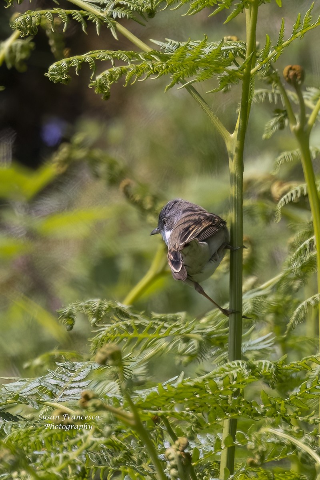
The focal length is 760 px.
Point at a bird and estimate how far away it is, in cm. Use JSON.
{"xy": [193, 242], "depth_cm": 61.5}
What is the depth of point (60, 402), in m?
0.45
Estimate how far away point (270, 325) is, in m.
0.66
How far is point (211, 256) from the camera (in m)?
0.61
